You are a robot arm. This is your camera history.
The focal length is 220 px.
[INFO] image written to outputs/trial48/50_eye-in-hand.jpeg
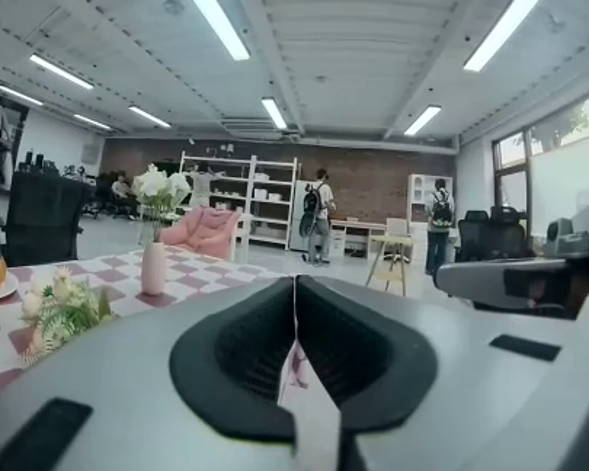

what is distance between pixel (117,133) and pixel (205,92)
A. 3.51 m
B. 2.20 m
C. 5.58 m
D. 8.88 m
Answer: A.
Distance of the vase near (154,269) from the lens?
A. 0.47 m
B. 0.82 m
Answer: A.
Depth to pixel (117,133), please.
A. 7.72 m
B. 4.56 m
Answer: B.
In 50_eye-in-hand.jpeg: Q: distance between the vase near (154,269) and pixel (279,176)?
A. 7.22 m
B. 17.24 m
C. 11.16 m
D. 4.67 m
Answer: D.
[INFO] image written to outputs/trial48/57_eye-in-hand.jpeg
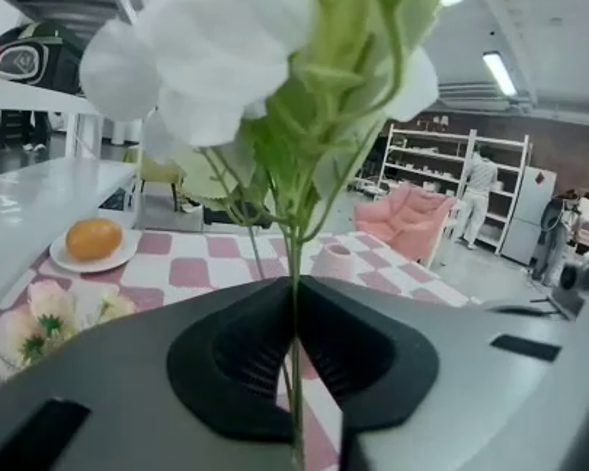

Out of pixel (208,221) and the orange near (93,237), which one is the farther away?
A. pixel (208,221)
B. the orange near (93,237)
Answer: A.
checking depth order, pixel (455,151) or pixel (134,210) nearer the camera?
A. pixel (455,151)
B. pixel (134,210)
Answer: B.
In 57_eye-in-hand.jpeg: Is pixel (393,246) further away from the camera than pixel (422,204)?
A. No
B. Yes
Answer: A.
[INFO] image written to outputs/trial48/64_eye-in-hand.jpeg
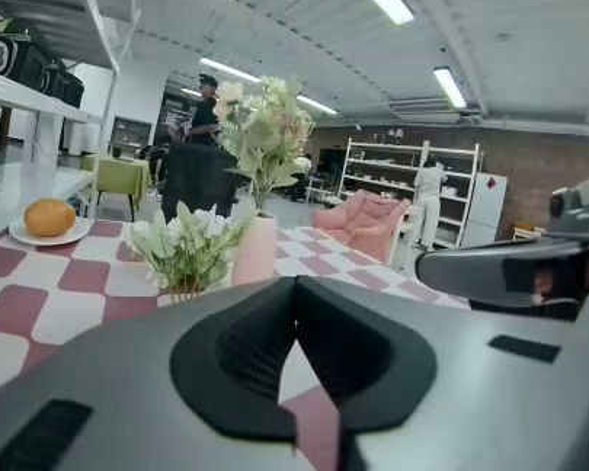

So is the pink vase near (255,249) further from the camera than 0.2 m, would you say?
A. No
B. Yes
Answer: B.
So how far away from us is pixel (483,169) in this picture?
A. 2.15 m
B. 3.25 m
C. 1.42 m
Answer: B.
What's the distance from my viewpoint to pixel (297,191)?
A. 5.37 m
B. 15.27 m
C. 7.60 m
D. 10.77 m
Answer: A.
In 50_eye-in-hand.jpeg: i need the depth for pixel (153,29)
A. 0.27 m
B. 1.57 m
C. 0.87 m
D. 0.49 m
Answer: B.
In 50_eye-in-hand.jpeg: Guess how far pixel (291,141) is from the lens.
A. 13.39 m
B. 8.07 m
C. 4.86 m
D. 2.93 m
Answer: C.
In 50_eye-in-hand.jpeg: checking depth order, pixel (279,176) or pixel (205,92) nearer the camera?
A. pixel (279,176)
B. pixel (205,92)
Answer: B.
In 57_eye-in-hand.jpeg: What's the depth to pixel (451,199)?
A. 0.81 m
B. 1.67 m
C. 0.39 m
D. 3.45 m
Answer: B.
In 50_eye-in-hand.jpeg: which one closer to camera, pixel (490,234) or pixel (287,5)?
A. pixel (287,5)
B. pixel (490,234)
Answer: A.
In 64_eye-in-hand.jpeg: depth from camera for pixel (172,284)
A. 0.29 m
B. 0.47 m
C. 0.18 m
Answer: A.
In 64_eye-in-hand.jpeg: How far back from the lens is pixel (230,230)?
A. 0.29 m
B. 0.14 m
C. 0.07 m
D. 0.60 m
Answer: A.
